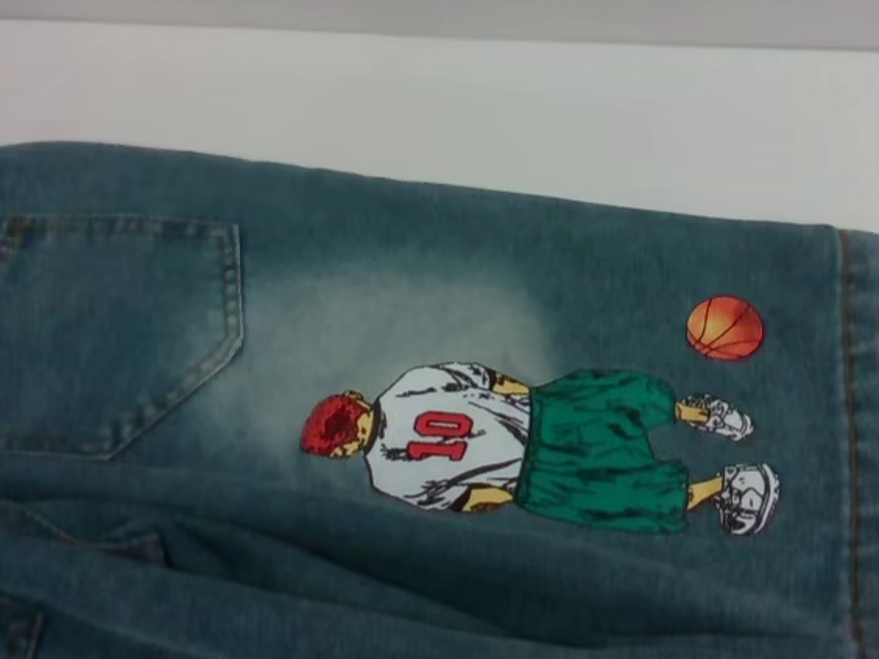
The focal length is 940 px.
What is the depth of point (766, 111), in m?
0.416
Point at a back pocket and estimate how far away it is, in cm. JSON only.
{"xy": [122, 304], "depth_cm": 39.0}
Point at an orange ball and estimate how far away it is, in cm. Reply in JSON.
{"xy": [725, 331], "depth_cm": 34.3}
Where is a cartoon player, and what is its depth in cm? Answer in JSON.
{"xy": [455, 436], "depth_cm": 33.3}
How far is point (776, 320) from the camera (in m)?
0.341
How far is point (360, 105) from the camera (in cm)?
45.7
